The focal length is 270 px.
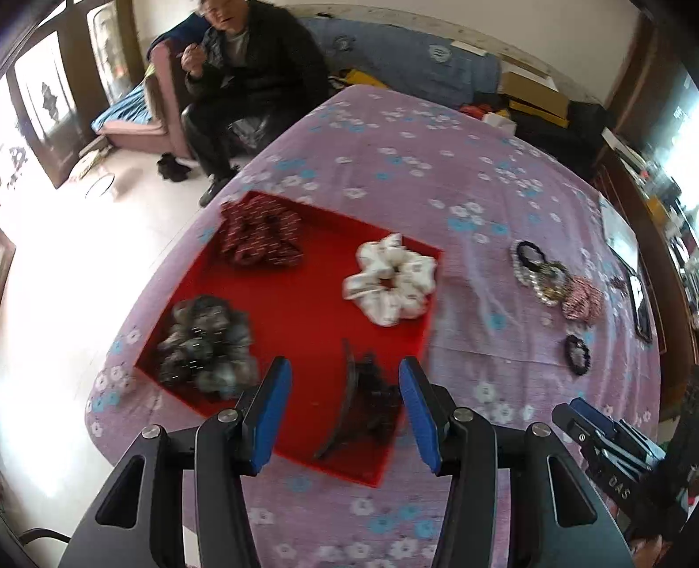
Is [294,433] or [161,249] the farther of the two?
[161,249]

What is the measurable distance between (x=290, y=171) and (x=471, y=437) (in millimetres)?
390

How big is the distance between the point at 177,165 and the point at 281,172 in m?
1.619

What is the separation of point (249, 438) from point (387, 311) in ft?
0.634

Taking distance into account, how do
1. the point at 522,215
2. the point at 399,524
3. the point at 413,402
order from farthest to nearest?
the point at 522,215, the point at 399,524, the point at 413,402

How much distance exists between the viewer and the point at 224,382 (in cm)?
19.5

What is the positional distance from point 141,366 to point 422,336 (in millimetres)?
263

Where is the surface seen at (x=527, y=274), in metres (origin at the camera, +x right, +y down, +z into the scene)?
(0.249, -0.015, 0.321)

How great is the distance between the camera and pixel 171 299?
22.0 centimetres

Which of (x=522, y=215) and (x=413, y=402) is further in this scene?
(x=522, y=215)

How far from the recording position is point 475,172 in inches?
16.77

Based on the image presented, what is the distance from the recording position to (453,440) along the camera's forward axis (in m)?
0.068

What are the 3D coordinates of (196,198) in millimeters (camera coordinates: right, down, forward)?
(-905, -518, 1376)

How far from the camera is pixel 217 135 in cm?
112.9

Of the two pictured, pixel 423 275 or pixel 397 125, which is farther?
pixel 397 125

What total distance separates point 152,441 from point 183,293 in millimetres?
213

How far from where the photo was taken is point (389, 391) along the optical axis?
202 millimetres

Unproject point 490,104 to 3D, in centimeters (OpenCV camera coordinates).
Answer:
(70.2, -90.0, 100.3)

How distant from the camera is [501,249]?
1.112 feet

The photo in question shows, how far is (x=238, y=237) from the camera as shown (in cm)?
25.7

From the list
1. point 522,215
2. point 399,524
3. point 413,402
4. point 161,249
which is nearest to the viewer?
point 413,402

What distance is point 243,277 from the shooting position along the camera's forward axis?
27.3 centimetres
